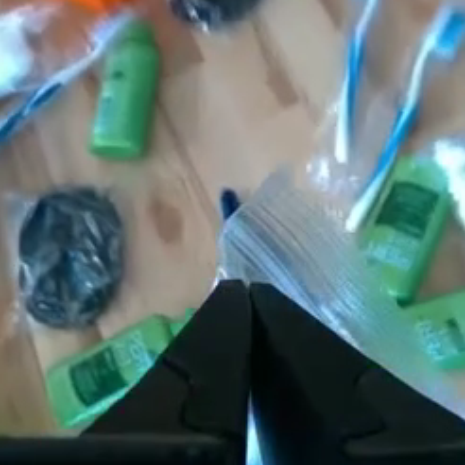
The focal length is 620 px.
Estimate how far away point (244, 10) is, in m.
0.442
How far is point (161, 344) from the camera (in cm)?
34.4
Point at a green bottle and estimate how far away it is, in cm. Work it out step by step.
Location: (133, 59)
Edges: (100, 85), (154, 95)
Apparent size = sqrt((154 - 100)^2 + (95 - 85)^2) = 55 px
Actual size: about 4.0 cm
Depth = focal length * actual size / apparent size = 620 * 4.0 / 55 = 45.1 cm
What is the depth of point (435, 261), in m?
0.345
